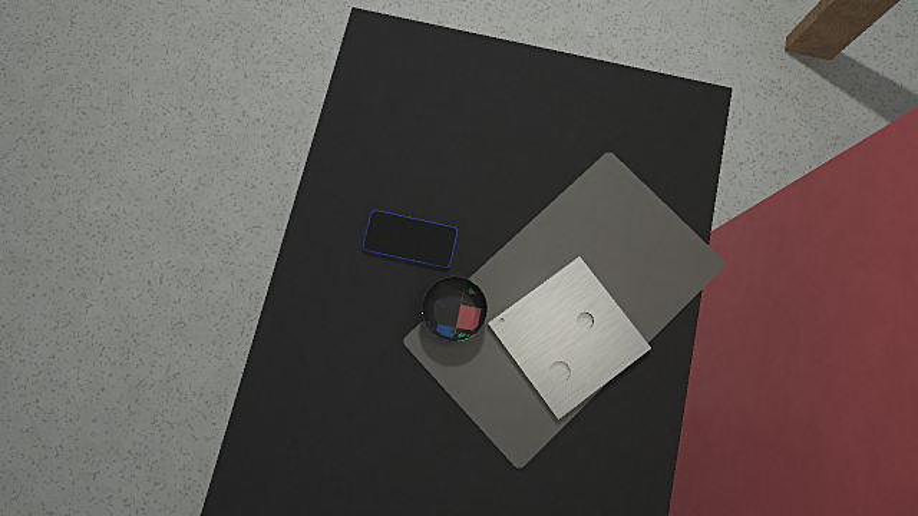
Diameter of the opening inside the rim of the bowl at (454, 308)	104 mm
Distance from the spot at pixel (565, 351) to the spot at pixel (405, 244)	322 mm
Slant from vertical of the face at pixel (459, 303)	90°
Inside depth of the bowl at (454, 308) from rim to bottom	29 mm
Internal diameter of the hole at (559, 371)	34 mm
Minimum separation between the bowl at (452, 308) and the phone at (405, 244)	30 mm
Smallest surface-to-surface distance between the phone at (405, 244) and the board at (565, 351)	115 mm
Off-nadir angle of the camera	12°
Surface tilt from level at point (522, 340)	0°
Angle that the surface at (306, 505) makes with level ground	0°
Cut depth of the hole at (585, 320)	9 mm
